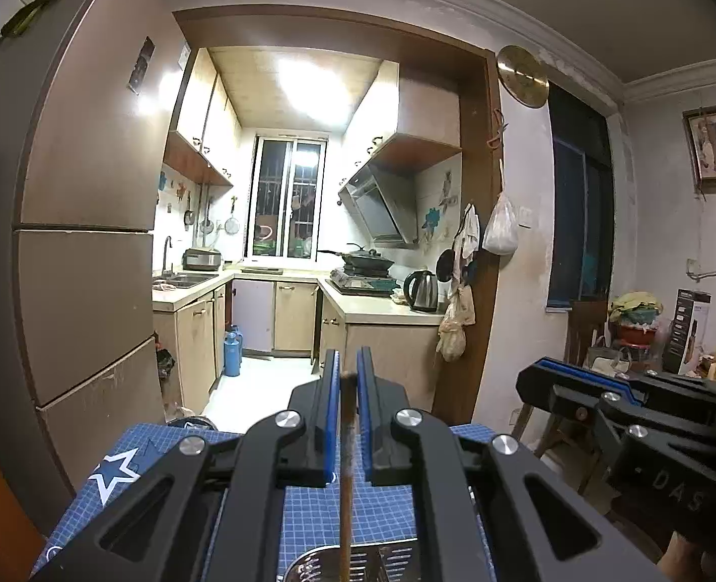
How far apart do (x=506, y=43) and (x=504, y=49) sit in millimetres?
122

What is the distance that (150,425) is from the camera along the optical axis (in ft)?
1.56

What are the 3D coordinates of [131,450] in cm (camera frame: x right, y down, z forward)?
(-39.8, 28.7, 38.4)

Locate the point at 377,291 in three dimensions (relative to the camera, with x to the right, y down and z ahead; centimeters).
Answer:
(12.7, 0.3, 202.5)

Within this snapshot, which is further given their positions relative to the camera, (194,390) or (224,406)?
(224,406)

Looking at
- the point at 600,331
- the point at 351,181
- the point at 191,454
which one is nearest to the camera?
the point at 191,454

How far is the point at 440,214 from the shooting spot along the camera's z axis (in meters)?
1.71

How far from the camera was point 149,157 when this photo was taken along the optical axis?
0.70 metres

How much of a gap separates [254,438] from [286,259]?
327.1 centimetres

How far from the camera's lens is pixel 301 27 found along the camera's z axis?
0.98 metres

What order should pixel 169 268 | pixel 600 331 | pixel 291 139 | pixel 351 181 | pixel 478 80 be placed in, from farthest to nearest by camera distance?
pixel 291 139
pixel 351 181
pixel 169 268
pixel 600 331
pixel 478 80

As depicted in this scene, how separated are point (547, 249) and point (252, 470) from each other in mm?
1561

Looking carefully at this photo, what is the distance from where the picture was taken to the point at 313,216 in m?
3.30

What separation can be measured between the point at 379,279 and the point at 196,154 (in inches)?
59.23

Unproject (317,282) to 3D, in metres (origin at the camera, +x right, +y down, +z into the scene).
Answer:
(-0.352, -0.074, 2.683)

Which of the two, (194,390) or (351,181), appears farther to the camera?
(351,181)

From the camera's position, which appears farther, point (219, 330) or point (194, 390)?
point (219, 330)

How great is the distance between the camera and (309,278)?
109.38 inches

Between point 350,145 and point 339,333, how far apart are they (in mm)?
1772

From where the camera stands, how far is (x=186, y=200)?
2464 mm

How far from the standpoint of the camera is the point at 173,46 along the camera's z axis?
61.6 cm

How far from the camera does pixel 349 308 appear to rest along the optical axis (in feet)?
5.05

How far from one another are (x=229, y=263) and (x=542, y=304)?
278.6 centimetres
